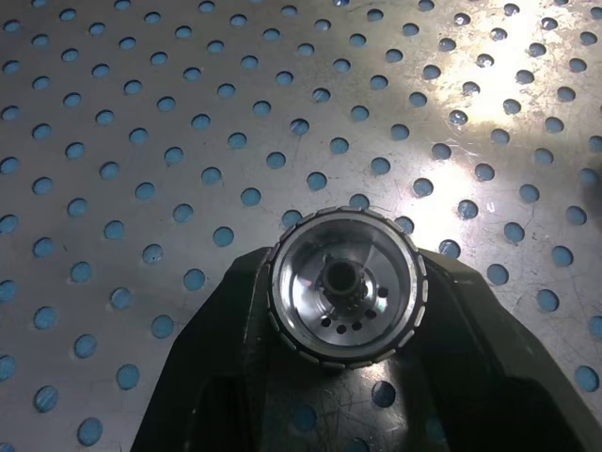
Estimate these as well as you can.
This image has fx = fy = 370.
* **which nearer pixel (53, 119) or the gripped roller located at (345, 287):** The gripped roller located at (345, 287)
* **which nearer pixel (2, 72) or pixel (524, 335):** Pixel (524, 335)
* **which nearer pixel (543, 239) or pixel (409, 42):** Pixel (543, 239)
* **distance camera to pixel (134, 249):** 11.7 centimeters
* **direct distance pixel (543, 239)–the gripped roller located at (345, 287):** 7.2 centimeters
